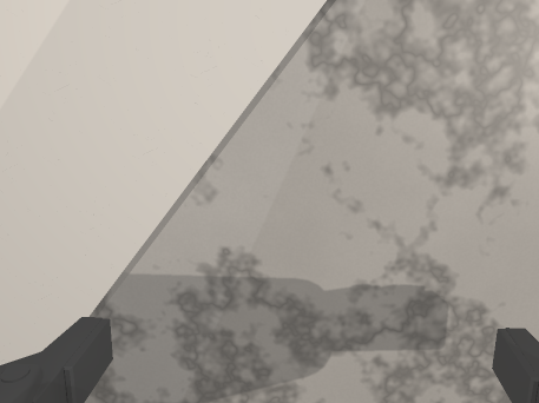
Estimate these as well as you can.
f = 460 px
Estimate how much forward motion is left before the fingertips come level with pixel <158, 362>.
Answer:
3.0 cm forward.
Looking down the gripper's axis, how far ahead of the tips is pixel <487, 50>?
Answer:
Approximately 3.0 cm.
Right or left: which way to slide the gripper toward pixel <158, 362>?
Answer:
Left, that's it.
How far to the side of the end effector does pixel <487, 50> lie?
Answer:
Just about 4.9 cm to the right.
